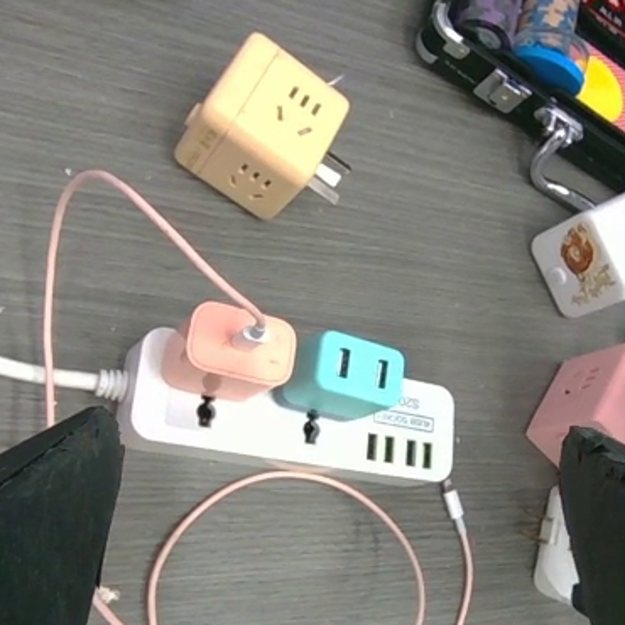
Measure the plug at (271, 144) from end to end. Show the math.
Physical span ≈ 7.2 cm
Edge pixels: (232, 200), (320, 78)
Span in the image = √((320 − 232)² + (200 − 78)²) = 150 px
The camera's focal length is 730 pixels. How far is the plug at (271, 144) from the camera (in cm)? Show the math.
Distance = focal length × physical span ÷ span in the image = 730 × 7.2 ÷ 150 = 35.0 cm
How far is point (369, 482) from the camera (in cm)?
37.4
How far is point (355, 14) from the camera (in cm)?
44.0
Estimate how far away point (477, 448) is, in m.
0.411
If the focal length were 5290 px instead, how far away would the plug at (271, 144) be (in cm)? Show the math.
Distance = focal length × physical span ÷ span in the image = 5290 × 7.2 ÷ 150 = 253.9 cm
